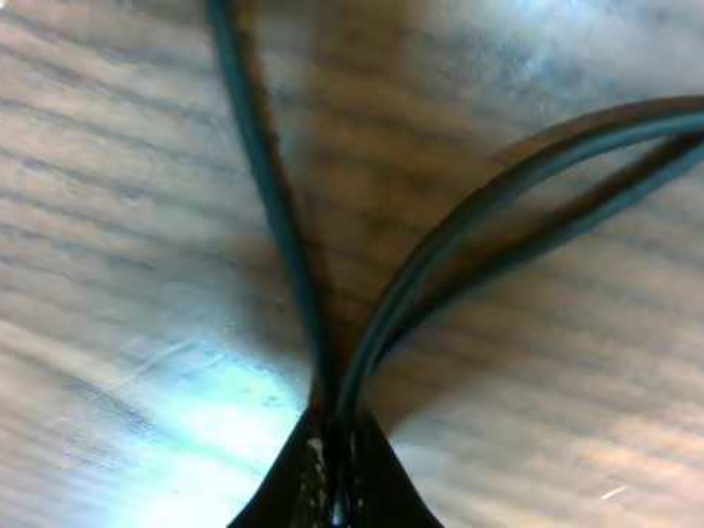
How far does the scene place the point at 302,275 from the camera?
0.272 ft

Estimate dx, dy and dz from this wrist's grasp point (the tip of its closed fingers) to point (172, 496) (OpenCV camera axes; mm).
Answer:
(-38, 18, 10)

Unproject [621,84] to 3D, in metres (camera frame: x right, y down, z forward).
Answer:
(0.040, -0.026, 0.070)

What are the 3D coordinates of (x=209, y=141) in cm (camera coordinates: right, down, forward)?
(-2.3, -1.9, 7.5)

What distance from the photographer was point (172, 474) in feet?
0.336

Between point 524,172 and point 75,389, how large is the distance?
0.307ft

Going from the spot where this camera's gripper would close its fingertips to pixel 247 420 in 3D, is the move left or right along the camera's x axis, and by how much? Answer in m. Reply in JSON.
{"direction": "left", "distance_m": 0.019}

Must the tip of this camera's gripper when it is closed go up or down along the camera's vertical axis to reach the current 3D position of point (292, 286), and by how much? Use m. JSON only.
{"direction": "up", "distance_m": 0.030}

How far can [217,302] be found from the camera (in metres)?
0.086

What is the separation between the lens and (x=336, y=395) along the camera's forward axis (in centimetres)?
9.2

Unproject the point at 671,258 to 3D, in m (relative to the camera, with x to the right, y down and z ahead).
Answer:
(0.054, -0.001, 0.081)

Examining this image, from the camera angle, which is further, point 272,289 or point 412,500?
point 272,289

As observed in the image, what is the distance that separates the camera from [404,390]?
9.2 cm

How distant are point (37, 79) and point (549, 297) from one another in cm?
9.0

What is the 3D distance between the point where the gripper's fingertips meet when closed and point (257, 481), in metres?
0.024

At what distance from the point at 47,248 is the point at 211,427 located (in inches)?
1.82

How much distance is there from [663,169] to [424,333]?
0.047 metres

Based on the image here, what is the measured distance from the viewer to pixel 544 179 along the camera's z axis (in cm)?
7.5

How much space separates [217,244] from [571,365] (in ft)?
0.225

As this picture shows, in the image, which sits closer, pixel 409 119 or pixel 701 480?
pixel 409 119

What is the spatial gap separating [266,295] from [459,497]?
62 millimetres

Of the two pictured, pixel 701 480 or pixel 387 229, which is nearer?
pixel 387 229

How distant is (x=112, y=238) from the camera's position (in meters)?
0.081

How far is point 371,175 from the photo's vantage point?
0.076 metres

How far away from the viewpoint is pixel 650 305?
0.277 feet
